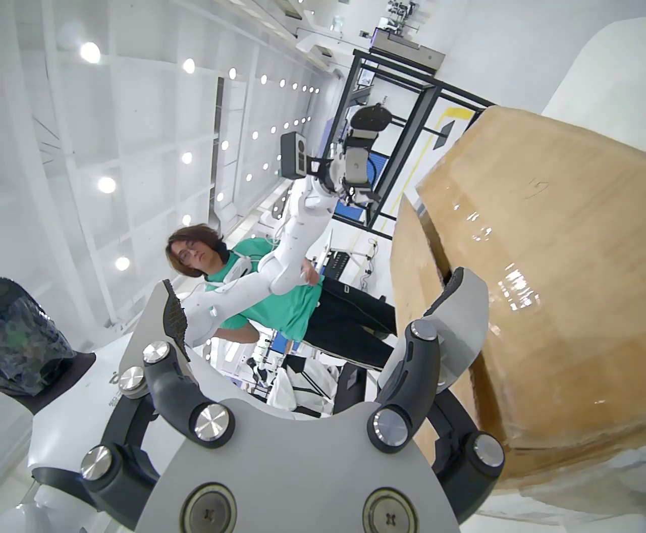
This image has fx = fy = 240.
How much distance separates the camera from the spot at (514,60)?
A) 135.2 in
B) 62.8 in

B) 62.8 in

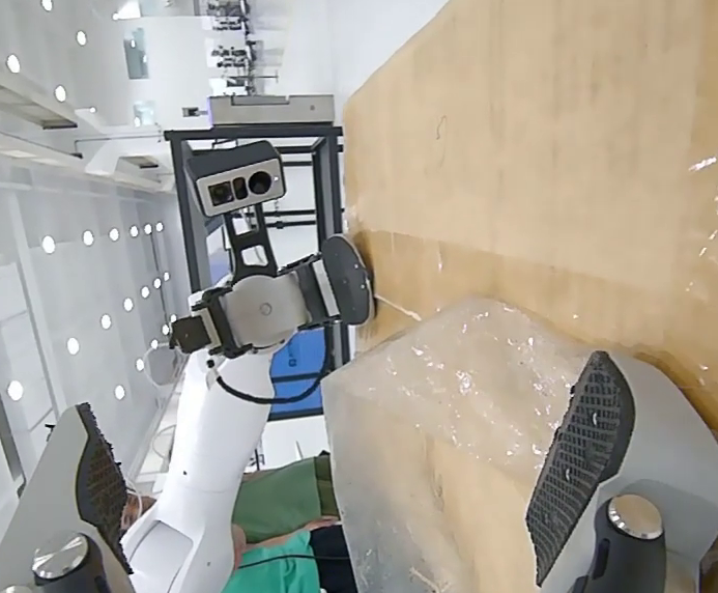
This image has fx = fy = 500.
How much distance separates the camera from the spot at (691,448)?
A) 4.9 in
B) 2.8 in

B) 2.8 in

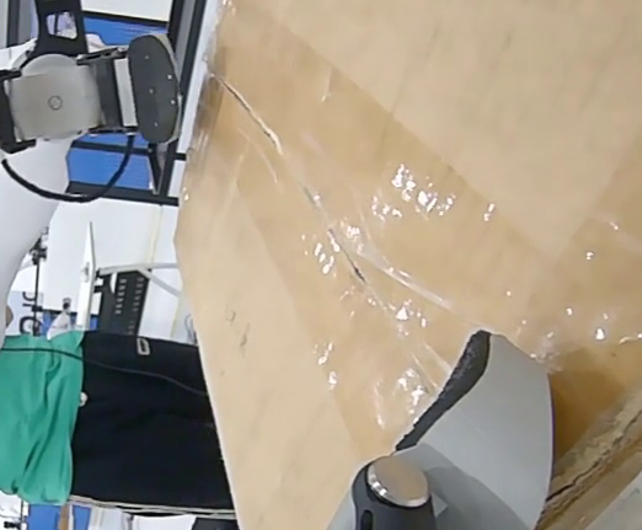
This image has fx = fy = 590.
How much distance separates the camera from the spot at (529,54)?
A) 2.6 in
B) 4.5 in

B) 4.5 in

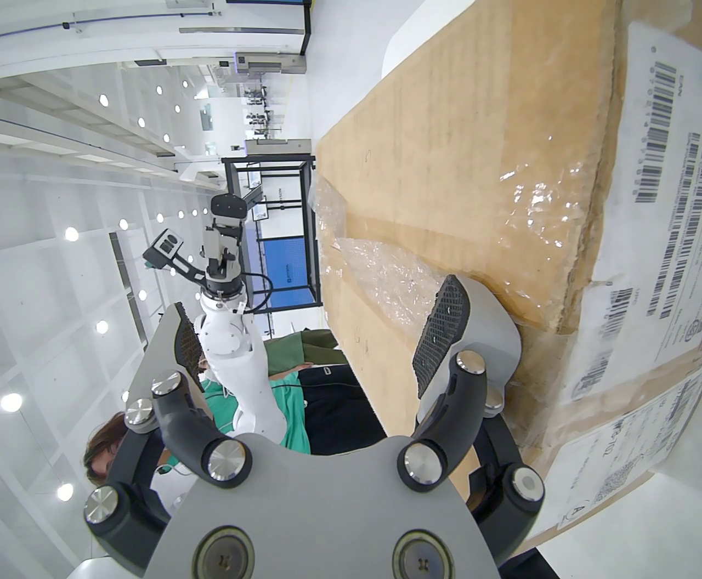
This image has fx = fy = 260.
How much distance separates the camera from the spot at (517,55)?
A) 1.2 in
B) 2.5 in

B) 2.5 in

